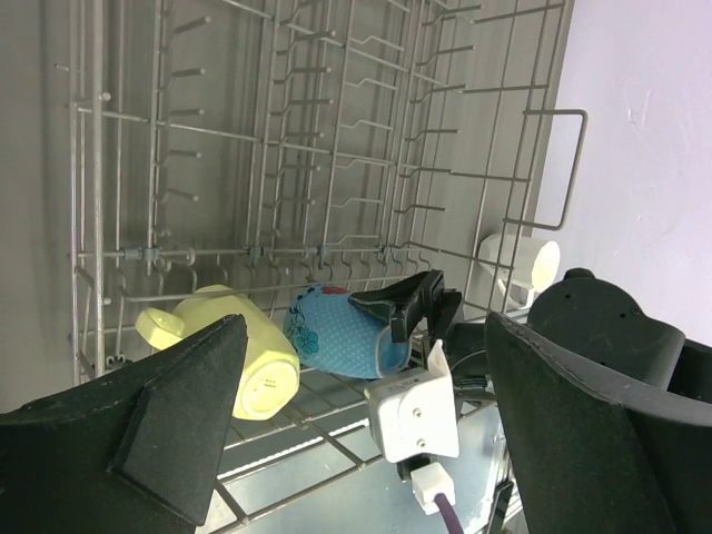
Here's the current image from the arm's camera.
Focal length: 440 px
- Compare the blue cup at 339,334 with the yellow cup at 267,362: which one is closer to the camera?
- The yellow cup is nearer.
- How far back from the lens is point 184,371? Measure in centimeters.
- Looks like 10.0 cm.
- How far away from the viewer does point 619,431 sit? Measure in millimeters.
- Looks like 69 mm.
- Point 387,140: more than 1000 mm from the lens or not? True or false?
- false
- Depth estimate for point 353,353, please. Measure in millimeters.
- Approximately 374 mm.
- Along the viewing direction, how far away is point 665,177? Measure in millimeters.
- 736 mm.
